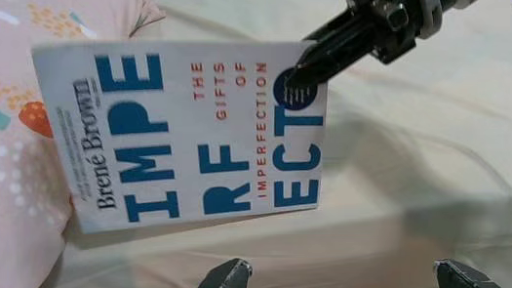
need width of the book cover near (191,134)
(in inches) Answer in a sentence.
It measures about 5.2 in.
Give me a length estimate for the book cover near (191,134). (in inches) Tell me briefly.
Best guess, 7.2 in.
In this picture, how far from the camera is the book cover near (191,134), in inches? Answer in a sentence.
The camera is 11.0 in from the book cover near (191,134).
